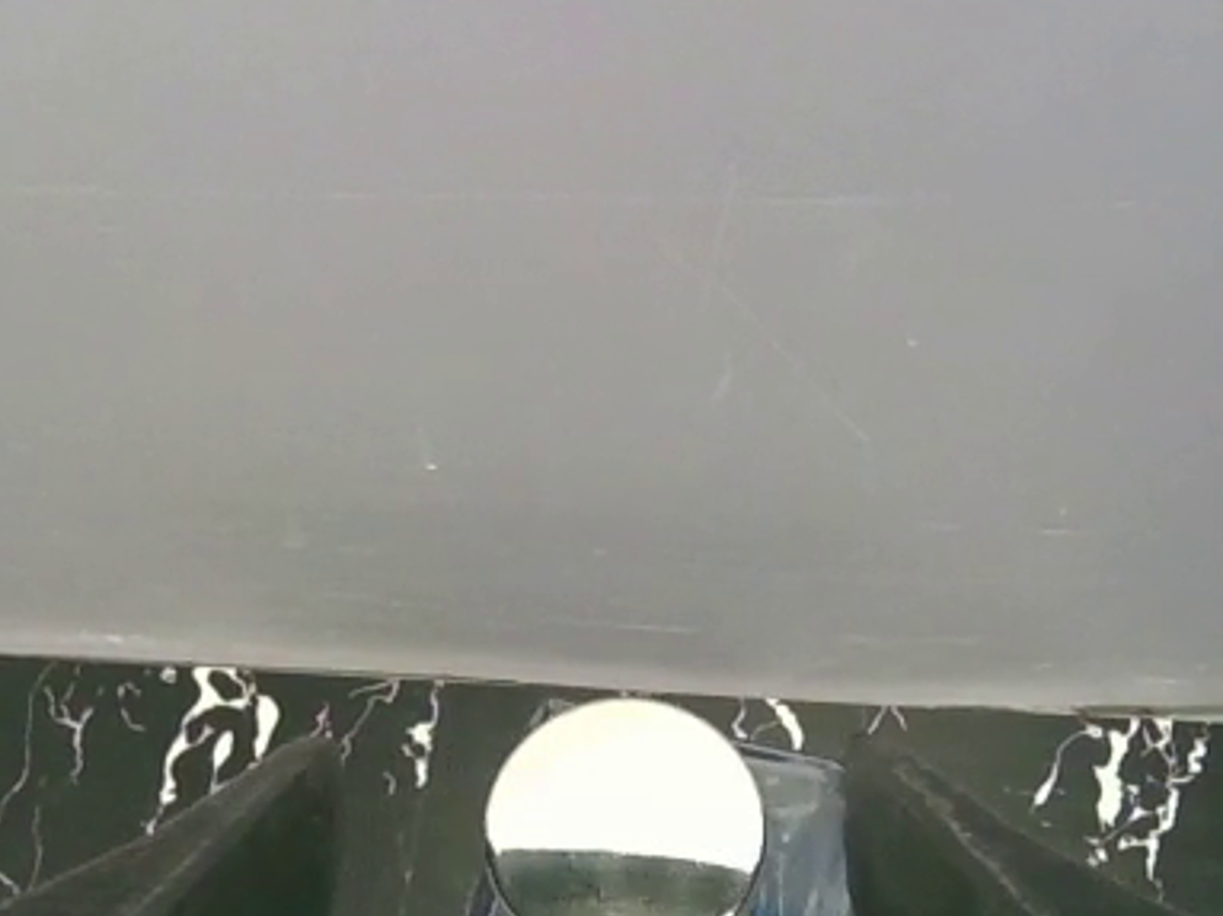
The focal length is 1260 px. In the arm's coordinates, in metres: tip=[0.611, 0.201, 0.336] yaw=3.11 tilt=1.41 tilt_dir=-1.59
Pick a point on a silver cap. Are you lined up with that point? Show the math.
Silver cap: pixel (624, 812)
Spot straight below the gripper: (590, 775)
Error right in the image ≈ 0.004 m
Error up in the image ≈ -0.005 m
Image right, in the arm's axes = (cos(yaw), sin(yaw)) = (cos(3.11), sin(3.11)) = (-1.000, 0.032)
Image up, in the arm's axes = (-sin(yaw), cos(yaw)) = (-0.032, -1.000)
Move = error right · image right + error up · image up = 0.004 · (-1.000, 0.032) + (-0.005) · (-0.032, -1.000) = (-0.004, 0.005) m
Goal = tip + move = (0.611, 0.201) + (-0.004, 0.005) = (0.607, 0.206) m
Length of the move = √((-0.004)² + 0.005²) = 0.006 m
Lined up (within 0.02 m)? 0.006 < 0.02, so yes
